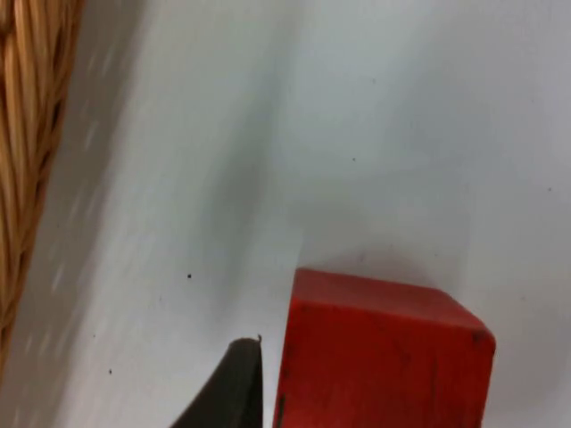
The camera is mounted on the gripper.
closest to lens, pixel 141,337 or the red cube at 384,358:
red cube at 384,358
pixel 565,219 z distance from camera (metres):
0.175
pixel 562,200 depth (from camera) (metres):
0.175
